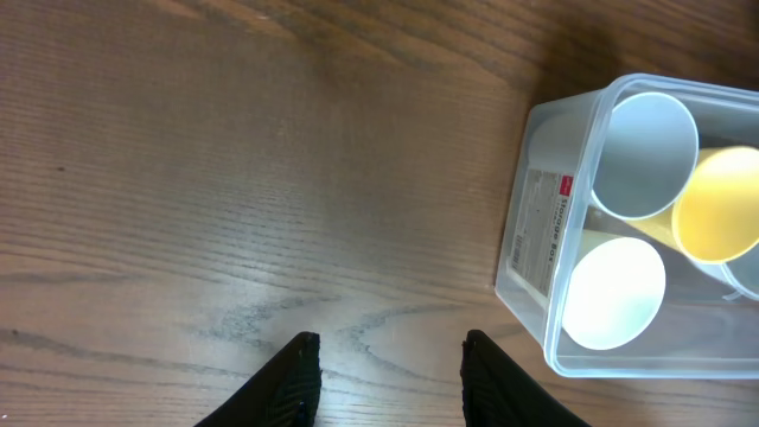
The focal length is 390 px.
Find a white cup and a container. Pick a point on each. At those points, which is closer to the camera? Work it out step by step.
White cup: at (618, 282), depth: about 24.7 cm
Container: at (696, 343), depth: about 39.1 cm
Comparison: 24.7 < 39.1
Closer to the camera: white cup
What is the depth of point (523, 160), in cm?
30.1
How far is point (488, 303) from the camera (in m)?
0.332
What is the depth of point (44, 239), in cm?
25.6
